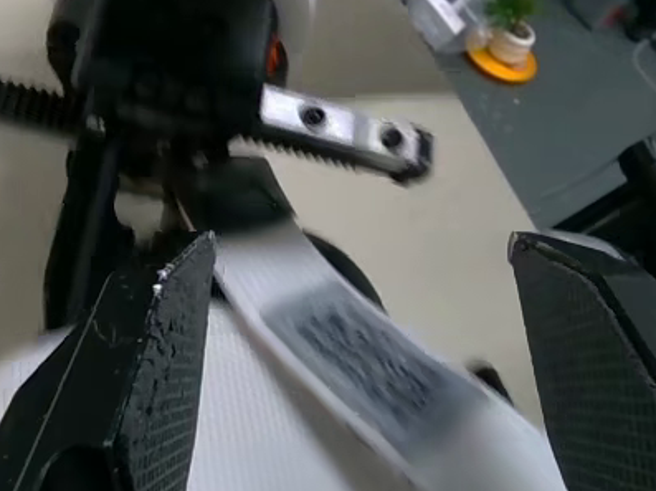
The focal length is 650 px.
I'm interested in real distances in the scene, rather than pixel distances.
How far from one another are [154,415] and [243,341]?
0.180ft

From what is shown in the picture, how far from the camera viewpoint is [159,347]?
0.07 meters

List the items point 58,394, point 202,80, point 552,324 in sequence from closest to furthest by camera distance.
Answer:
point 58,394
point 552,324
point 202,80

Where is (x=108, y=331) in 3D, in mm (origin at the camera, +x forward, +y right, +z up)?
(70, -24, -9)

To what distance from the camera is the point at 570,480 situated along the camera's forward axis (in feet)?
0.28

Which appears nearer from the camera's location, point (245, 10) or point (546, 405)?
point (546, 405)

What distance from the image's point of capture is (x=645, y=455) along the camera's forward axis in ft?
0.22

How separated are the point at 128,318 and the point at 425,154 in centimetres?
9.1

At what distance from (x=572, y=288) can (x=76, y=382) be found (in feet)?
0.20

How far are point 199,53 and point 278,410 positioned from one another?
2.77 inches

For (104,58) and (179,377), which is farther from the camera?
(104,58)

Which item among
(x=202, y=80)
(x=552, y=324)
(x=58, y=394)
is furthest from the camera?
(x=202, y=80)

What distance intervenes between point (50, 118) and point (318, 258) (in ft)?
0.23

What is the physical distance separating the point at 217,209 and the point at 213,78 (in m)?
0.03

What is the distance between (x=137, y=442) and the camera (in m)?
0.07

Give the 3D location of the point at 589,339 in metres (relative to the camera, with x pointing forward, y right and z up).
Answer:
(0.079, 0.031, -0.011)

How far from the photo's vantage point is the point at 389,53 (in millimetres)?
268

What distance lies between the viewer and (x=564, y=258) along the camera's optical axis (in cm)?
8.8

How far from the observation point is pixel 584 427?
8.1cm

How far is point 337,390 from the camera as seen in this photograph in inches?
4.32

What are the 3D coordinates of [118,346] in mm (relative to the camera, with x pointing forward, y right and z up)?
(68, -22, -10)

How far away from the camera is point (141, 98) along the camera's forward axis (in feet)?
0.41

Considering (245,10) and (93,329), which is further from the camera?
(245,10)
